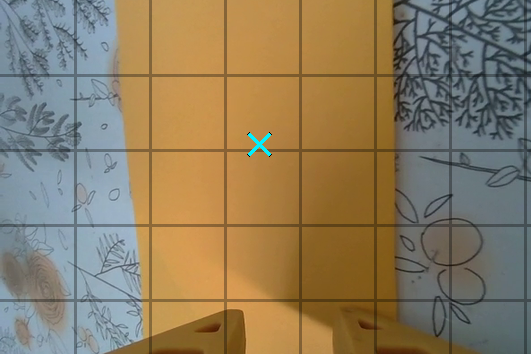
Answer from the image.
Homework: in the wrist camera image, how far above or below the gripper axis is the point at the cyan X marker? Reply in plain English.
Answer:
4.1cm up relative to the gripper axis.
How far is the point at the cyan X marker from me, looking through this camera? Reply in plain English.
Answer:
It's roughly 10.0cm from the lens.
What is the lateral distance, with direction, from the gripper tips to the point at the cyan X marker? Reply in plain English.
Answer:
0.9cm to the left, approximately.
